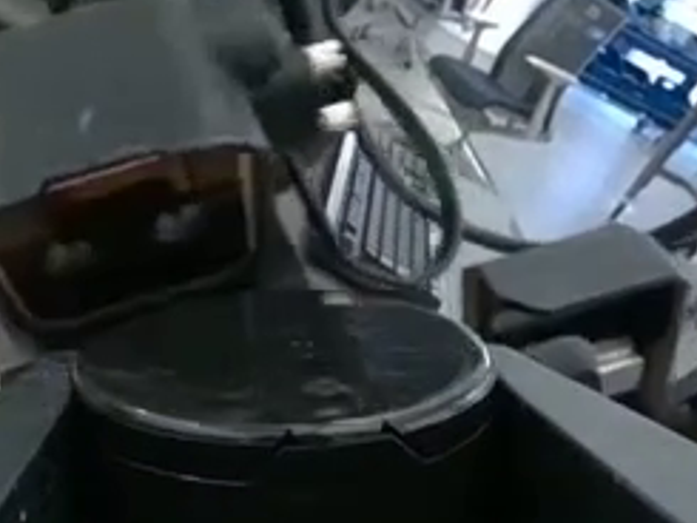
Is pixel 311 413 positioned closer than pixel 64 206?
Yes

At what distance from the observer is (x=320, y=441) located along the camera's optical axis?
8.0 cm

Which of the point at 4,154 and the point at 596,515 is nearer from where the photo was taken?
the point at 596,515

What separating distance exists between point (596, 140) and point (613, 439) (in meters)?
5.293

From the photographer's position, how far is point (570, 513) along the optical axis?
3.42 inches

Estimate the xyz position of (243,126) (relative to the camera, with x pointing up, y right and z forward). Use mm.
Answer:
(21, -17, 143)

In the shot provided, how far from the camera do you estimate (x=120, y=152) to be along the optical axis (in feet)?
0.440

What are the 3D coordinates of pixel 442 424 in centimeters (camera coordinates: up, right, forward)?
(-1.5, 0.8, 8.7)

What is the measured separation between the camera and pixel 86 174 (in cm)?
13.3

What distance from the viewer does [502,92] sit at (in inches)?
160.80

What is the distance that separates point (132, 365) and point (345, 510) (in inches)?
1.05

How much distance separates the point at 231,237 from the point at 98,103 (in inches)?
1.39

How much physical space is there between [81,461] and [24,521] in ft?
0.046

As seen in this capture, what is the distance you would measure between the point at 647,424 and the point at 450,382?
0.057 ft

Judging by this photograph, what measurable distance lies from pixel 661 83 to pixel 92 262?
5.377m

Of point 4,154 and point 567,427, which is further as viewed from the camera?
point 4,154

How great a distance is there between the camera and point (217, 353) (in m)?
0.096

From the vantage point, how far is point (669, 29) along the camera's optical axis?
5.106 meters

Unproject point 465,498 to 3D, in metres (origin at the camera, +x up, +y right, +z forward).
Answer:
(-0.022, 0.010, 0.090)

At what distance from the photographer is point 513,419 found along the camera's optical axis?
9.6 cm

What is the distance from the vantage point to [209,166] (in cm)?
14.2
